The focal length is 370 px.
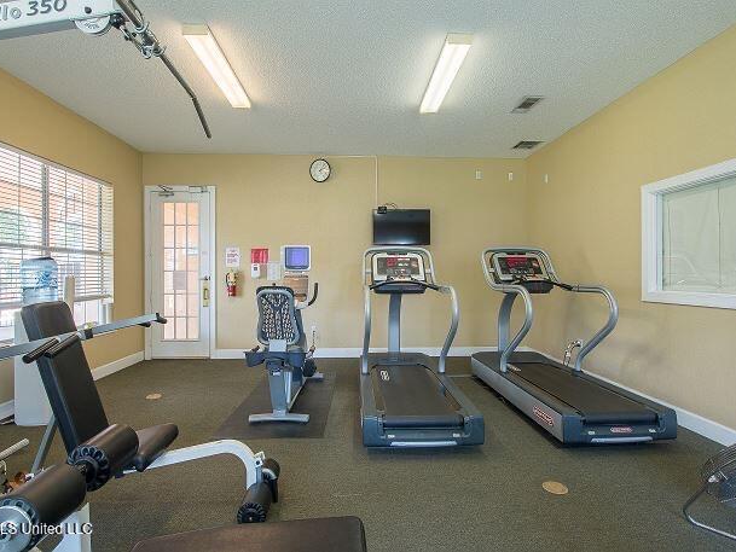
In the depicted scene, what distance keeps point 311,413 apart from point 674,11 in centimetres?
405

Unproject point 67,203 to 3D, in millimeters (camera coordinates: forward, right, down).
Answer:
(3968, -3212, -775)

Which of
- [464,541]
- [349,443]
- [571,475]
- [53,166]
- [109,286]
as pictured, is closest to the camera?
[464,541]

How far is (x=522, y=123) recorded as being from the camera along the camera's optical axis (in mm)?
4323

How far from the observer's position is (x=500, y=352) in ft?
14.2

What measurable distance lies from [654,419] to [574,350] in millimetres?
1833

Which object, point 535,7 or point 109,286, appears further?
point 109,286

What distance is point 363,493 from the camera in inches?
85.1

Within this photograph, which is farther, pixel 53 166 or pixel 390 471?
pixel 53 166

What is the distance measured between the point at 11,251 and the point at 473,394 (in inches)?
178

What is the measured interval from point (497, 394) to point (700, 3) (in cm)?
342

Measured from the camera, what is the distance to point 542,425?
9.39 feet

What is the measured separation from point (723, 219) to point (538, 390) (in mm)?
1892

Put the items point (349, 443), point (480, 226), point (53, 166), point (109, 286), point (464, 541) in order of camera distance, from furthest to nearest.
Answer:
point (480, 226)
point (109, 286)
point (53, 166)
point (349, 443)
point (464, 541)

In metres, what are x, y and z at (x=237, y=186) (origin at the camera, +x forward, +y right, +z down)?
(5.38, -1.89, -1.29)

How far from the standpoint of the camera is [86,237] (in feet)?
14.0

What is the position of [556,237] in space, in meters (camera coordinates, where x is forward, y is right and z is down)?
(4.86, 2.46, -0.51)

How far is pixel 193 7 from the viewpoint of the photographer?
8.11 feet

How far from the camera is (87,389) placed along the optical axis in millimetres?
1632

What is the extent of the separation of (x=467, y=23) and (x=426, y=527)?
10.4 ft

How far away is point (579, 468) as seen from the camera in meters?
2.43

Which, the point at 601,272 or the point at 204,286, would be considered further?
the point at 204,286

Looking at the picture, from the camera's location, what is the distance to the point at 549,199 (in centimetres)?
502
